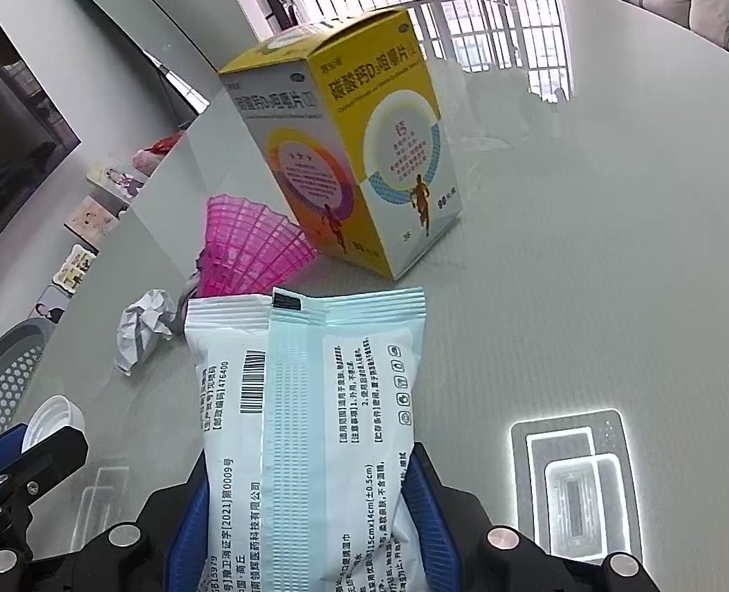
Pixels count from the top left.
Pick the farther one: the spot at pixel <511, 285> or the pale blue wipes packet located at <311, 412>. spot at pixel <511, 285>
Pick the farther one: the spot at pixel <288, 474> or the spot at pixel <609, 192>. spot at pixel <609, 192>
Pick the farther one: the spot at pixel <591, 126> or the spot at pixel <307, 485>. spot at pixel <591, 126>
